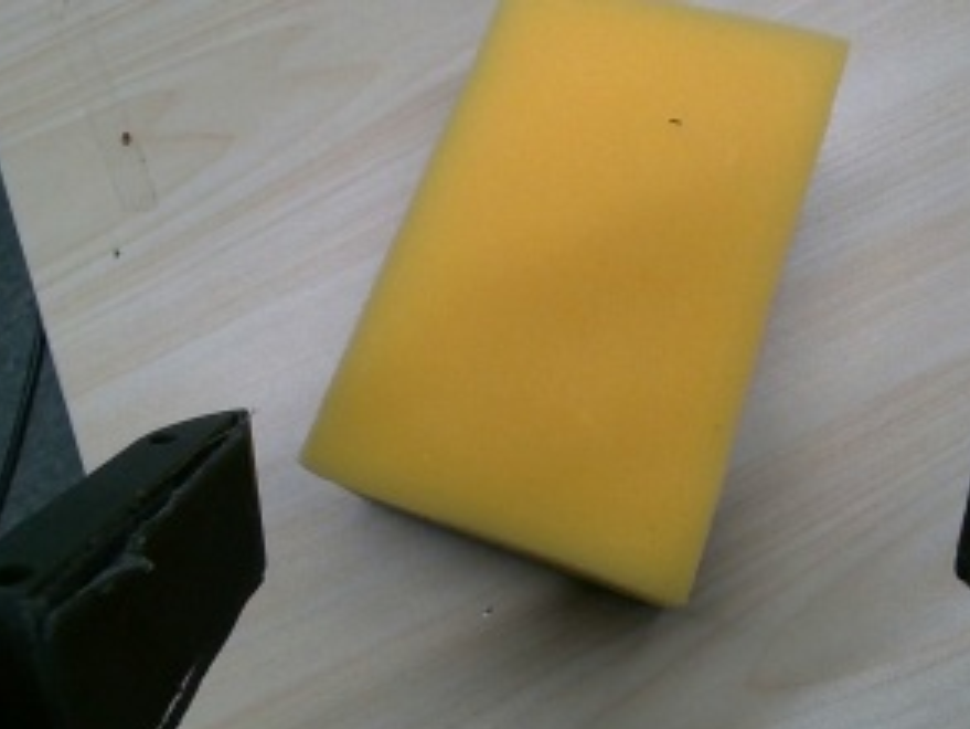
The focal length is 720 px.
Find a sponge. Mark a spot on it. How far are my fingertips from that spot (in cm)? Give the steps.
Where the fingertips would meet: pixel (604, 445), depth: about 11.4 cm
Sponge: pixel (587, 289), depth: about 12.5 cm
Ahead = object depth - fingertip depth = 12.5 - 11.4 = 1.1 cm
Right of the fingertips: about -0.2 cm
Down from the fingertips: about -2.6 cm
Total distance = sqrt(ahead^2 + right^2 + down^2) = sqrt(1.1^2 + (-0.2)^2 + (-2.6)^2) = 2.8 cm
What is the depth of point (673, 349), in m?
0.12
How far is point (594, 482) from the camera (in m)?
0.12
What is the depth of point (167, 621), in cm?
7.0
